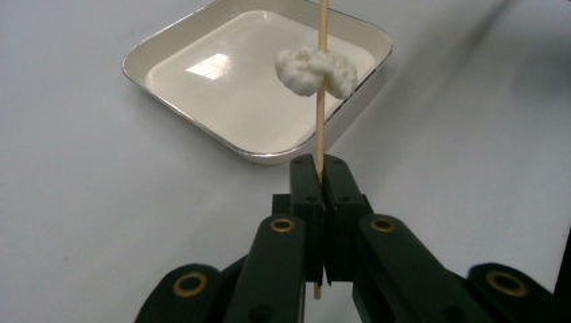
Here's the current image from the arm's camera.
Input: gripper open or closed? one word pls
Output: Closed
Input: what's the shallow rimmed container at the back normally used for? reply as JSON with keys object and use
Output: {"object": "tray", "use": "holding or carrying small items or food"}
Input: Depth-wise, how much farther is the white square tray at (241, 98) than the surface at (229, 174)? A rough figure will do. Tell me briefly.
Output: 33mm farther.
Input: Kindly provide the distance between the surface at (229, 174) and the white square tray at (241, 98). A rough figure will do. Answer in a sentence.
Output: It comes to 60mm.
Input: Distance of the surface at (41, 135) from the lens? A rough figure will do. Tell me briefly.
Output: Around 185mm.
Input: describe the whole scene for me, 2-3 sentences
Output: A black two-jaw gripper holds a thin wooden stick upright, with a lumpy white piece of material stuck on it. Behind it, a shallow white tray with rounded corners and a dark rim sits on a plain light surface. The tray looks empty apart from a bright light reflection.
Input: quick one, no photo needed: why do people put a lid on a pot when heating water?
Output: So it boils faster
